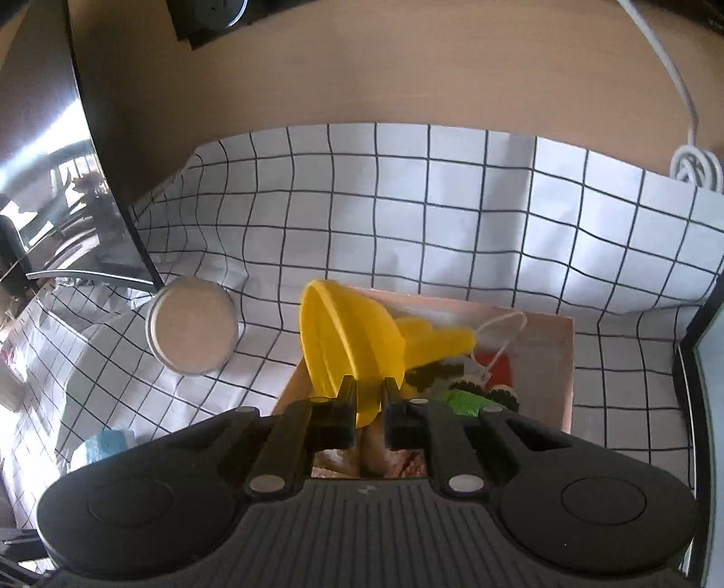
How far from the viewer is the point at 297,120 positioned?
299 millimetres

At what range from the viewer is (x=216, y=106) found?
0.32 metres

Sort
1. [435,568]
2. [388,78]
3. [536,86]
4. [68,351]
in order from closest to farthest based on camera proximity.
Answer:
[435,568] < [536,86] < [388,78] < [68,351]

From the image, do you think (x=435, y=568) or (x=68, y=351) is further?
(x=68, y=351)

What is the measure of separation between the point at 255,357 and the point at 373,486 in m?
0.31

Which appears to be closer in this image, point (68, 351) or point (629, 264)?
point (629, 264)

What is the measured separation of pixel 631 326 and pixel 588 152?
17.6 cm

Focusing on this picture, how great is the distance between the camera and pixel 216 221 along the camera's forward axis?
1.307 feet

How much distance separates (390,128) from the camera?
0.876ft

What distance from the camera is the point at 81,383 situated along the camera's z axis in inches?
12.80

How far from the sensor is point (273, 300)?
0.36m

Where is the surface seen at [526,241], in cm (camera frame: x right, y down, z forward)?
(15.4, -7.0, 27.7)

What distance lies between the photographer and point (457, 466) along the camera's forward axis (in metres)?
0.06

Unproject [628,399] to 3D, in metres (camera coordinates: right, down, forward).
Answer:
(0.242, 0.071, 0.228)

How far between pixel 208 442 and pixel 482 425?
0.218 ft

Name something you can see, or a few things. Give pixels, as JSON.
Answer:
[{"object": "yellow funnel", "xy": [351, 337]}]

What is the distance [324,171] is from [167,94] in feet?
0.83

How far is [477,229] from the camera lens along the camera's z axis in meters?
0.29
